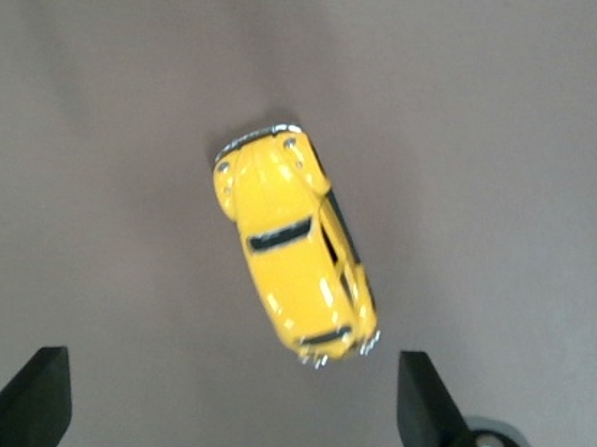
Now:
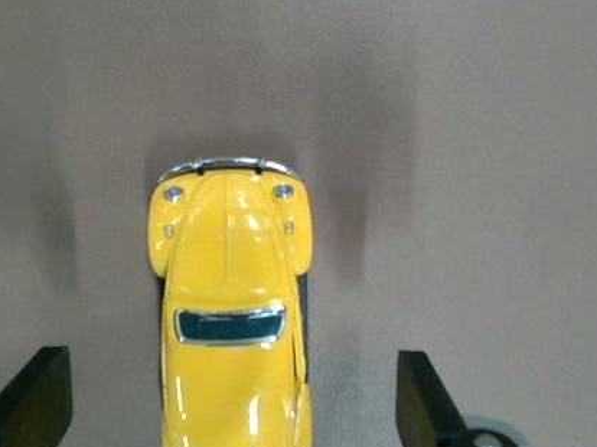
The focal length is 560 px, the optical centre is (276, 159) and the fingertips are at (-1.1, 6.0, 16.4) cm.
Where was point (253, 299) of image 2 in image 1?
[290, 216]
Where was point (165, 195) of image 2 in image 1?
[219, 169]
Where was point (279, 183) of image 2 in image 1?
[286, 138]
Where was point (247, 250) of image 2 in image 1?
[277, 187]
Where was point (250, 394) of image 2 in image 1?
[311, 275]
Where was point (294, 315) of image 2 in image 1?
[321, 218]
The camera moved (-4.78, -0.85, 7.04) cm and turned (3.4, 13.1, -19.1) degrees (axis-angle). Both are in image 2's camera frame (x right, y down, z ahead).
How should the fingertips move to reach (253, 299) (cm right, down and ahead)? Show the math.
In image 1: (290, 216)
Lens distortion: small
Without the rotation = (290, 216) rotated by (-3.4, -13.1, 19.1) degrees = (136, 231)
Parallax in x = 136 - 253 = -117 px
Pixels from centre = 136 - 276 = -140 px
Depth = (focal length × move right - pixels from centre × move ahead) / parallax = (560 × (-4.78) - (-140) × 7.04) / (-117) = (-2676.8 - (-985.6)) / (-117) = -1691.2 / (-117) = 14.5 cm
Right of the camera = (x - centre x) × depth / focal length = (253 - 276) × 14.5 / 560 = -0.6 cm
Down from the camera = (y - centre y) × depth / focal length = (299 - 159) × 14.5 / 560 = 3.6 cm
From the fingertips = (right, down, depth) - fingertips = (-0.6, 3.6, 14.5) - (-1.1, 6.0, 16.4) = (0.5, -2.4, -1.9) cm
Between the fingers? no
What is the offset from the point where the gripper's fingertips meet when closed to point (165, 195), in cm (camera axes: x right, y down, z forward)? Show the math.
In image 1: (219, 169)
Lens distortion: small
Without the rotation = (219, 169) rotated by (-3.4, -13.1, 19.1) degrees = (81, 161)
Parallax in x = 81 - 165 = -84 px
Pixels from centre = 81 - 276 = -195 px
Depth = (focal length × move right - pixels from centre × move ahead) / parallax = (560 × (-4.78) - (-195) × 7.04) / (-84) = (-2676.8 - (-1372.8)) / (-84) = -1304 / (-84) = 15.5 cm
Right of the camera = (x - centre x) × depth / focal length = (165 - 276) × 15.5 / 560 = -3.1 cm
Down from the camera = (y - centre y) × depth / focal length = (195 - 159) × 15.5 / 560 = 1.0 cm
From the fingertips = (right, down, depth) - fingertips = (-3.1, 1.0, 15.5) - (-1.1, 6.0, 16.4) = (-2.0, -5.0, -0.9) cm
Between the fingers? no
